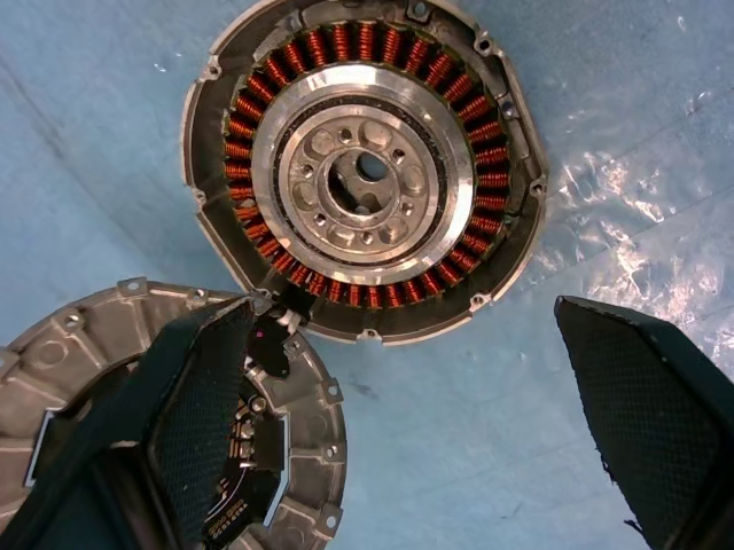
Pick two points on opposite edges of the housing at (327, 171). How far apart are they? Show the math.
True size ≈ 9.4 cm
Edge pixels: (183, 170), (546, 173)
Apparent size = √((546 − 183)² + (173 − 170)²) = 363 px
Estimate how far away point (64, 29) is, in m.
0.142
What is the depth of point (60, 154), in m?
0.167
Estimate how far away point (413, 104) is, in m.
0.108
